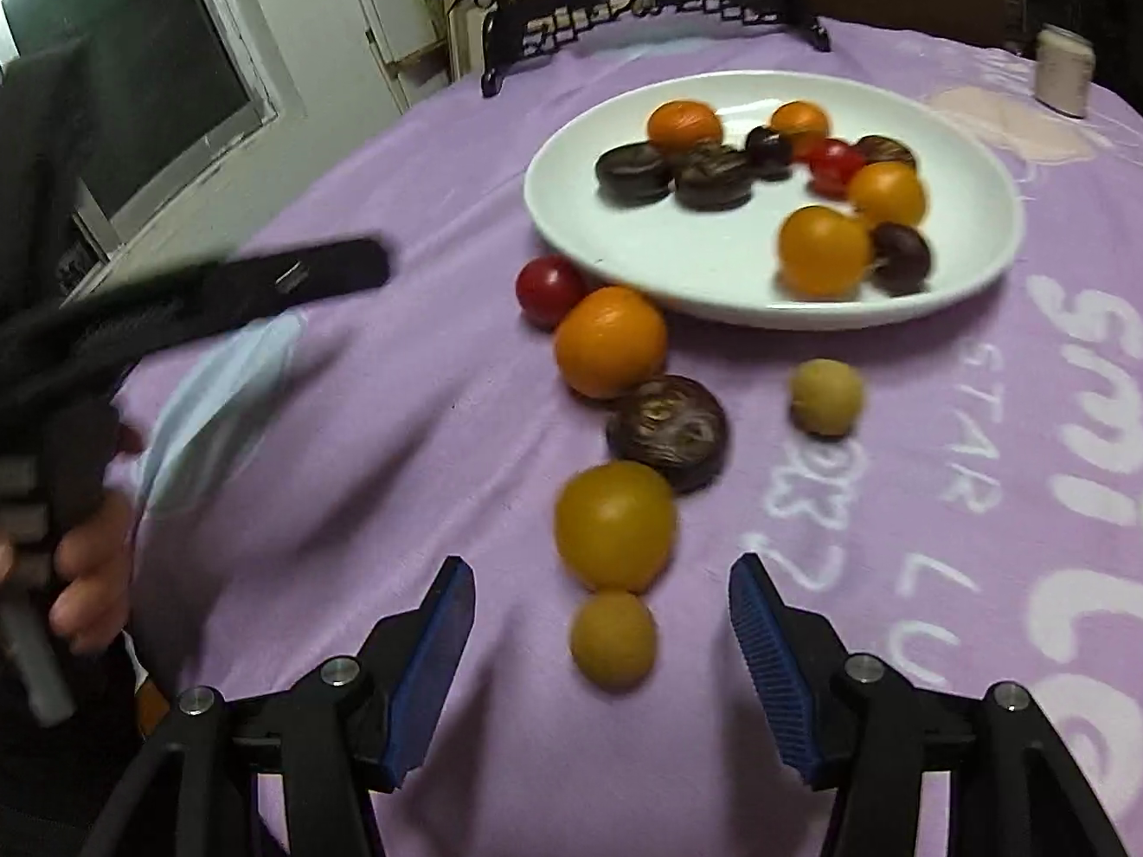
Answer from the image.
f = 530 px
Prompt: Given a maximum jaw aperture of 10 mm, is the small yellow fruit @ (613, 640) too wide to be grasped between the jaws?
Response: yes

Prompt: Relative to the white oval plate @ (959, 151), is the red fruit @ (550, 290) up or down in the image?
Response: down

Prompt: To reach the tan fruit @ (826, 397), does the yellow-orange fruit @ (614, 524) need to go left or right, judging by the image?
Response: right

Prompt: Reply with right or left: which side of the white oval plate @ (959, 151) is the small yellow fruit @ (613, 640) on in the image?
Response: left

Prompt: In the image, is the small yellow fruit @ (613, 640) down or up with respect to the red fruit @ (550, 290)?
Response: down

